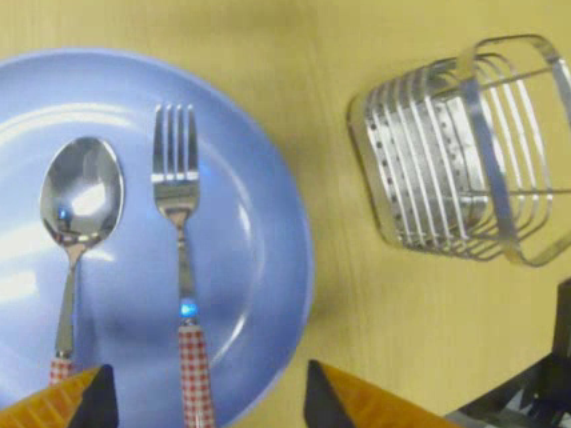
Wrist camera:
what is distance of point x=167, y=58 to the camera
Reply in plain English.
In camera coordinates, point x=167, y=58 has a depth of 19.1 cm.
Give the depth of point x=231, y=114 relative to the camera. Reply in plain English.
Point x=231, y=114 sits 17.4 cm from the camera.
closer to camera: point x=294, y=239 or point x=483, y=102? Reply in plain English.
Between point x=294, y=239 and point x=483, y=102, the one that comes first in depth is point x=483, y=102.
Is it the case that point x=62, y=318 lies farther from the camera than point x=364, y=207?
no
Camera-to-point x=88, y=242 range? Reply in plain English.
The image puts point x=88, y=242 at a depth of 17.2 cm.
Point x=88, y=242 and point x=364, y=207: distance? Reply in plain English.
Straight-line distance, point x=88, y=242 to point x=364, y=207: 14.0 cm.
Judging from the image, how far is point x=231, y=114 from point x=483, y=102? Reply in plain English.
The Euclidean distance from point x=231, y=114 to point x=483, y=102 measures 9.9 cm.
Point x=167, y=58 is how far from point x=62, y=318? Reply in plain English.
Measured point to point, point x=62, y=318 and point x=167, y=58 are 14.5 cm apart.
